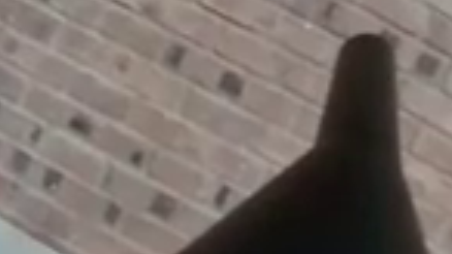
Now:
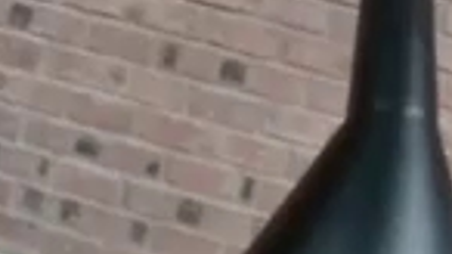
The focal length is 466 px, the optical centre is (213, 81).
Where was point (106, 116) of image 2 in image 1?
[104, 100]
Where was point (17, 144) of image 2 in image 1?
[16, 107]
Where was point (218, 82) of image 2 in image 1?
[215, 90]
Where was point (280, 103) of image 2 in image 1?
[269, 123]
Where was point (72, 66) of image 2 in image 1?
[82, 46]
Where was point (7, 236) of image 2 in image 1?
out of view
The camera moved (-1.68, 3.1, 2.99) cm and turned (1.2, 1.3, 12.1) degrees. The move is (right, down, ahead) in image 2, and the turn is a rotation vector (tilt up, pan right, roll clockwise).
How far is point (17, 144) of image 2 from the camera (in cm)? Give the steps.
Match in image 1: (16, 107)
Lens distortion: too large to triangulate
Depth ≈ 74.6 cm
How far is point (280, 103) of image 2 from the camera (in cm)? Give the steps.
Match in image 1: (269, 123)
Lens distortion: small
Corrected for the turn = (269, 123) rotated by (-1.2, -1.3, -12.1) degrees = (267, 121)
Disparity in y = 121 − 103 = 18 px
Pixels from centre = 121 − 81 = 40 px
Depth = (focal length × move down − pixels from centre × move ahead) ÷ disparity = (466 × 3.1 − 40 × 2.99) ÷ 18 = (1444.6 − 119.6) ÷ 18 = 1325 ÷ 18 = 73.6 cm
